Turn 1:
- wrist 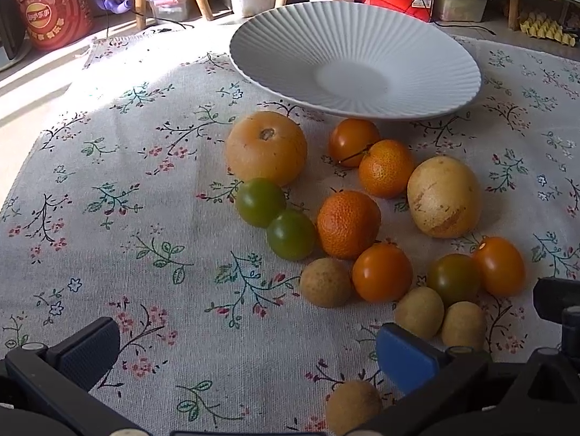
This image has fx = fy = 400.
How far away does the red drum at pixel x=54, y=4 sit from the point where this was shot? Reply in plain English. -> 103.7 centimetres, roughly.
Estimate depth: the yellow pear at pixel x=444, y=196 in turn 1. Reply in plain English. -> I'd say 20.0 centimetres.
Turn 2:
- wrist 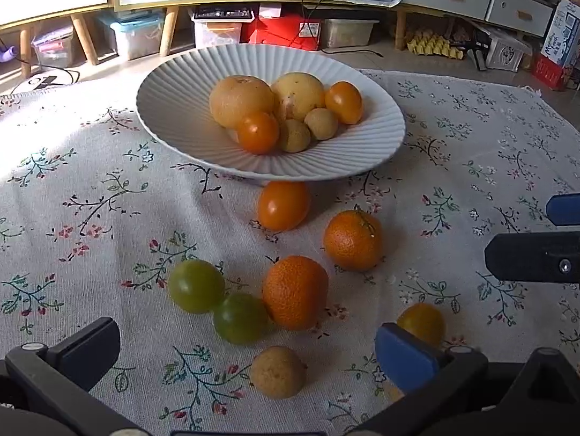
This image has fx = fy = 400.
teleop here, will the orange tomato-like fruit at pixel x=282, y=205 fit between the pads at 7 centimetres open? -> Yes
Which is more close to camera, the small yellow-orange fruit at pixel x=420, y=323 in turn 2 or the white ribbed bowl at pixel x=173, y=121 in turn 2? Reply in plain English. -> The small yellow-orange fruit is nearer.
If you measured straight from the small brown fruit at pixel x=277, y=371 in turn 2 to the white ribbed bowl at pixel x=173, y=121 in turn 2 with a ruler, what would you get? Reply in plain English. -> roughly 19.3 centimetres
